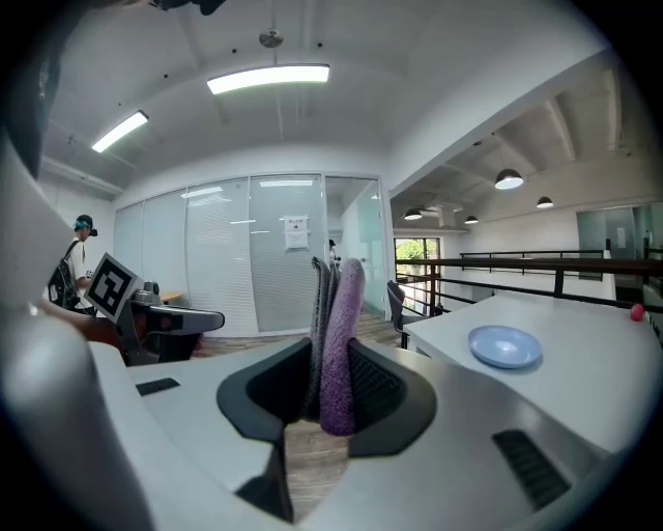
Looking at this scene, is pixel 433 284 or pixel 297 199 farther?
pixel 297 199

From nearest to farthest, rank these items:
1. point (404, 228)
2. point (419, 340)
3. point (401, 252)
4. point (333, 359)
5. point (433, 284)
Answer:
point (333, 359) → point (419, 340) → point (433, 284) → point (404, 228) → point (401, 252)

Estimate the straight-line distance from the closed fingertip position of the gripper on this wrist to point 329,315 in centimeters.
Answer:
1.7

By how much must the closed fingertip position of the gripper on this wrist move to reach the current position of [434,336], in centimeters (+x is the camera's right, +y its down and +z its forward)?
(39.7, 22.5, 39.8)

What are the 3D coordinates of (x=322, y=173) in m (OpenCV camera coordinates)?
(-0.153, -1.408, 2.248)

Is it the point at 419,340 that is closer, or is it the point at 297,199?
the point at 419,340

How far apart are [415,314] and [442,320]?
178.1cm

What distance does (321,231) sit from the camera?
230.2cm

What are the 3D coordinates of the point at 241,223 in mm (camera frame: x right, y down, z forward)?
(-1330, -592, 2076)

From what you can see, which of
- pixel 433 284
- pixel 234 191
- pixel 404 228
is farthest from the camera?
pixel 404 228

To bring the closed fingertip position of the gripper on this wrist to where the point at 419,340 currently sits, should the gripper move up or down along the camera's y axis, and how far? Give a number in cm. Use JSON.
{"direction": "down", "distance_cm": 24.7}

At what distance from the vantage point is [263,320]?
217.6 centimetres

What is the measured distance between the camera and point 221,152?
1.947 meters

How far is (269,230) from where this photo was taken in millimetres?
2158

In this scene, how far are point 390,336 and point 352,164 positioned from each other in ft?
8.911

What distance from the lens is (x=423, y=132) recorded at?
1501 millimetres

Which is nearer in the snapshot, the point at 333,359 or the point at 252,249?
the point at 333,359

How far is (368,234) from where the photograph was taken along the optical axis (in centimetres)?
293.4

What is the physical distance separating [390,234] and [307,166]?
1722 mm

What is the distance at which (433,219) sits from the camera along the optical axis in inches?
199.64

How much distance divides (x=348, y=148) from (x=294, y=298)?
260.6 cm

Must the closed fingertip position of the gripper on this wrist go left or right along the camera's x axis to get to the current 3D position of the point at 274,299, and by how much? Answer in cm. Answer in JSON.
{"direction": "left", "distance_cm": 85.5}

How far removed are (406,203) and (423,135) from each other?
4160mm

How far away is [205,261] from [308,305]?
1711 mm

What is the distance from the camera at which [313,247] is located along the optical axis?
2.288 meters

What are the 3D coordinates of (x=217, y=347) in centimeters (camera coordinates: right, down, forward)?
(-163.8, 119.5, 176.8)

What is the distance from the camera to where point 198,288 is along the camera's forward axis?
1969 millimetres
